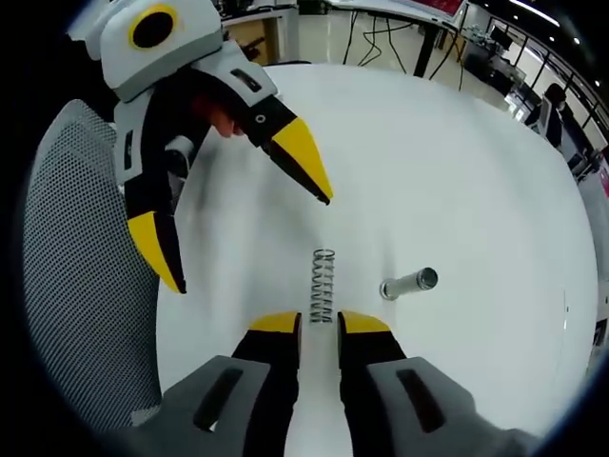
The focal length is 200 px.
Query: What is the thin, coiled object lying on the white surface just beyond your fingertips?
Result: It is a spring.
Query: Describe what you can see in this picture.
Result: Two grippers with yellow-tipped black fingers are over a white table holding a coil spring and a short metallic cylinder, with an office-like room in the background.
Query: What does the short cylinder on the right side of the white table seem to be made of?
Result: Shiny metal
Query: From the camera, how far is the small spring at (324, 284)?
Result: about 14.0 centimetres
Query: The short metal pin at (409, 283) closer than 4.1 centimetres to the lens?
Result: nope
